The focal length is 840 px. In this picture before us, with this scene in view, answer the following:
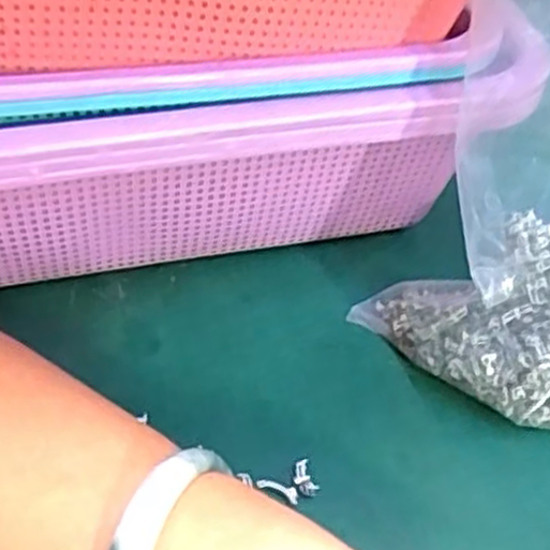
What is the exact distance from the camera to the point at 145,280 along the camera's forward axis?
13.93 inches

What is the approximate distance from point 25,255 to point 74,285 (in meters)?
0.031

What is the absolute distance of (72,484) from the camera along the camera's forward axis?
208 millimetres

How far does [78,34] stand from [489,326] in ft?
0.604

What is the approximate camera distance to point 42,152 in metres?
0.267

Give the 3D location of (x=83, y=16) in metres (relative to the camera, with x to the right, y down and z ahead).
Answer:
(-0.067, -0.089, 0.304)

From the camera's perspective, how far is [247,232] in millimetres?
354

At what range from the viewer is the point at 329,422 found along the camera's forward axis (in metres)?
0.310

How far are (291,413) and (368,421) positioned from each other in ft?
0.097

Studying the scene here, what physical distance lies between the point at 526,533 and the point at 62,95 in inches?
8.23

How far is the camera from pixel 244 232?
0.354 m

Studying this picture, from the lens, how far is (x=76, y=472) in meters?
0.210

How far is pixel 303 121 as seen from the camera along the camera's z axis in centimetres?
29.0

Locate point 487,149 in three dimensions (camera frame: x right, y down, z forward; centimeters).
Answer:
(7.8, -4.5, 31.4)

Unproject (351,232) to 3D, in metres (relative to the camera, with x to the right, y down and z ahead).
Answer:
(0.034, -0.018, 0.378)

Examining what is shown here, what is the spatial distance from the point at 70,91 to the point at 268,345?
0.410 feet

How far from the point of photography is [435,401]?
0.321 meters
